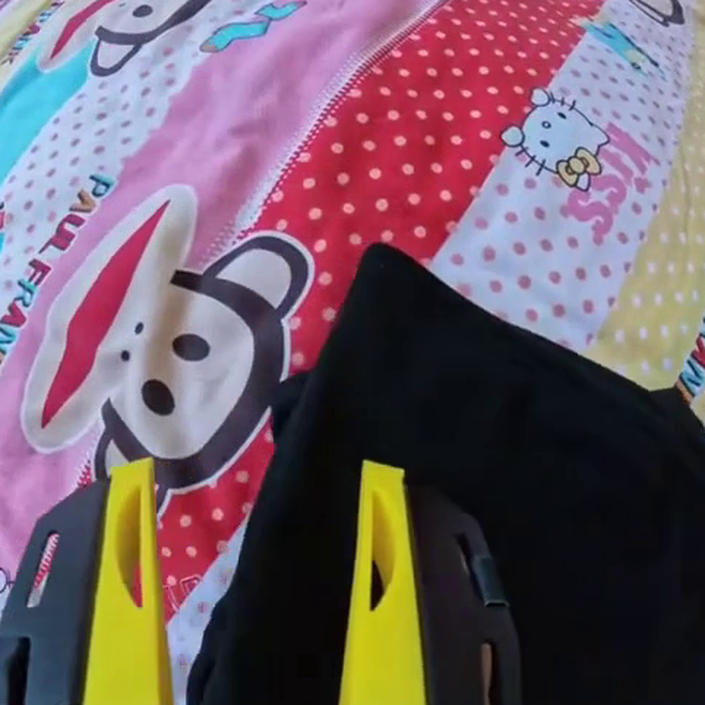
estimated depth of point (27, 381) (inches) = 8.3
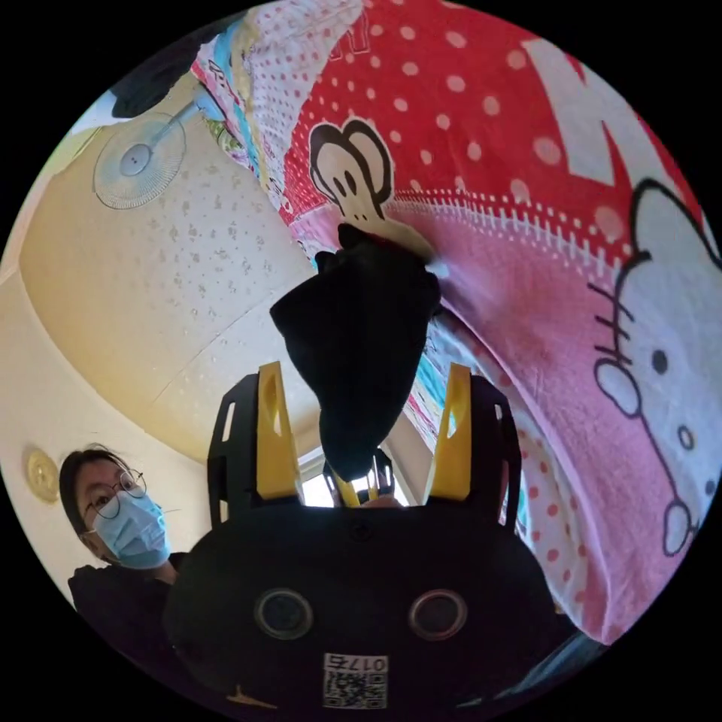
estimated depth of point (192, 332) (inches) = 46.3
